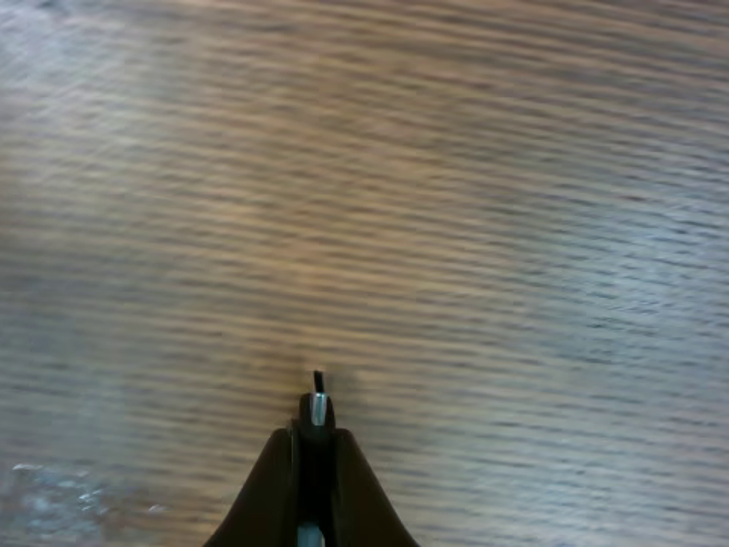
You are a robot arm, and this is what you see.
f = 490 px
The range from the camera to the point at column 372, row 242 is 91 mm.
Measured from the camera, the point at column 714, row 342 sits behind the point at column 463, row 58 by 21 mm.
The point at column 693, row 151 has a depth from the camera of 94 mm.
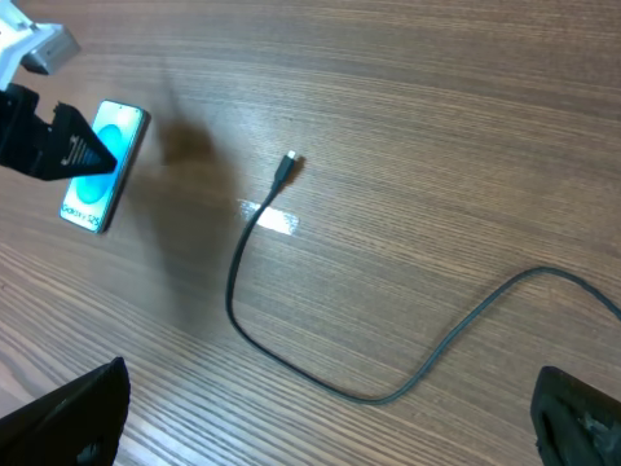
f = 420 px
The range from the camera to the point at column 214, row 275 is 408 mm.
Measured from the camera, the point at column 150, row 89 sits behind the point at column 392, row 427 by 154 mm.
The point at column 468, row 440 has a depth from the camera of 304 mm.
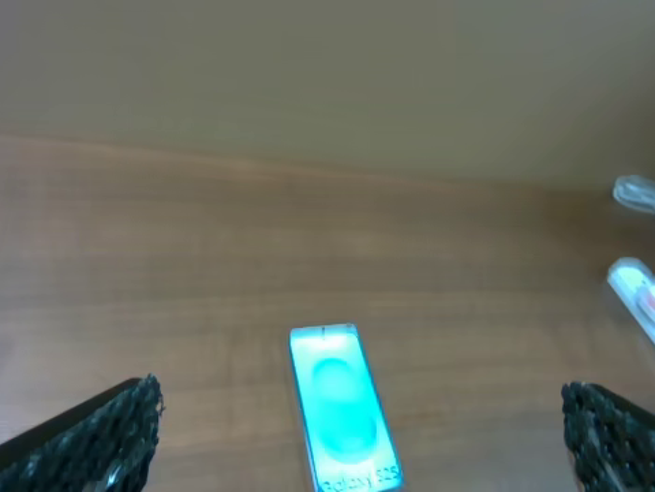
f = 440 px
The range from the camera to the point at column 70, row 386 is 349 mm.
Measured from the camera, the point at column 264, row 138 sits behind the point at column 56, row 391 by 262 mm.
The point at column 460, row 343 has a depth from the camera of 457 mm.
